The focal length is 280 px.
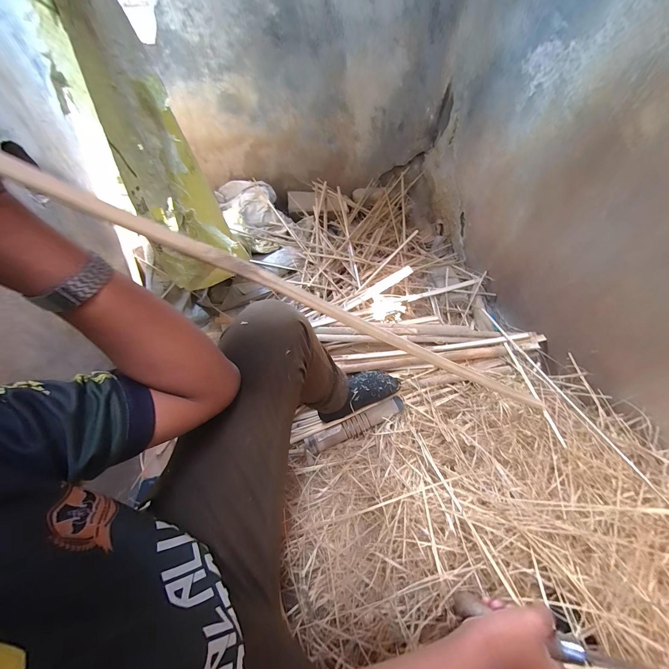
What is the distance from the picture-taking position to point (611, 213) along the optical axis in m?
0.669

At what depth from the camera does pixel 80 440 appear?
0.745ft

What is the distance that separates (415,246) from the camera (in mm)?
1277

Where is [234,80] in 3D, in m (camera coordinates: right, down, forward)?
(-0.361, -0.918, 1.024)

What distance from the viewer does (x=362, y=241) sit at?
117.1 cm

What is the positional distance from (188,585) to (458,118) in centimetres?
149.1

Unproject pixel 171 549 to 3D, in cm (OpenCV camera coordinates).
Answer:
(-16.3, 21.5, 28.4)

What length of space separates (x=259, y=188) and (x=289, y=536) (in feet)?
4.126

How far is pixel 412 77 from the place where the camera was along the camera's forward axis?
1.093 metres

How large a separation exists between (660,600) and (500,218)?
38.96 inches

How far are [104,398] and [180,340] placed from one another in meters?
0.077

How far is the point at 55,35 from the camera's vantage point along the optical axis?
0.467 meters

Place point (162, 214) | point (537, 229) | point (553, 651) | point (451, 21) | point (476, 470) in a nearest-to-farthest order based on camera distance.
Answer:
point (553, 651), point (162, 214), point (476, 470), point (537, 229), point (451, 21)

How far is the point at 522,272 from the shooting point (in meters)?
0.963

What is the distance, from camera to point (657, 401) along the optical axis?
638 mm

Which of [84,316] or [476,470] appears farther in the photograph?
[476,470]

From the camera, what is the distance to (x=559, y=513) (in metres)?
0.533

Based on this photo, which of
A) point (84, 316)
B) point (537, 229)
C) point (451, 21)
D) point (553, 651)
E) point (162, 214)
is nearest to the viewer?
point (84, 316)

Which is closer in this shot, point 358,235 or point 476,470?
point 476,470

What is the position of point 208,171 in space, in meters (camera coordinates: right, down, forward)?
(-0.547, -0.708, 1.228)

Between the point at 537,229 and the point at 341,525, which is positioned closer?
the point at 341,525

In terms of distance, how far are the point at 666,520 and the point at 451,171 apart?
1.261 meters

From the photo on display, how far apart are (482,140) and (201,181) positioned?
986 mm
